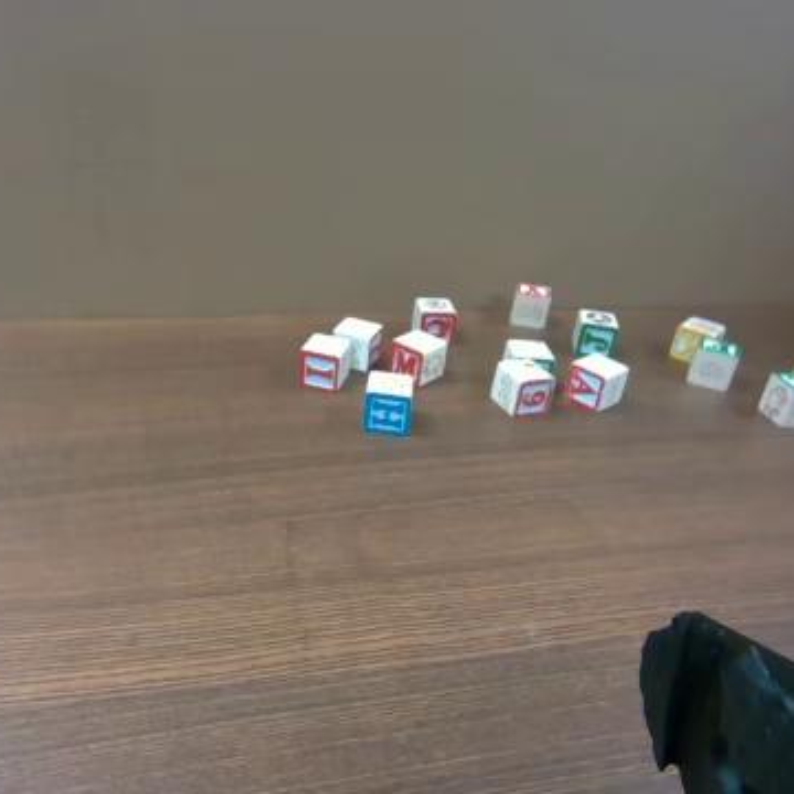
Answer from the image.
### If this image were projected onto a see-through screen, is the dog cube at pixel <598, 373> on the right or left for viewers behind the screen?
left

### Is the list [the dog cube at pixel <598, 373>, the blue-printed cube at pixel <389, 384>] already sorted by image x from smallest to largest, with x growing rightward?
no

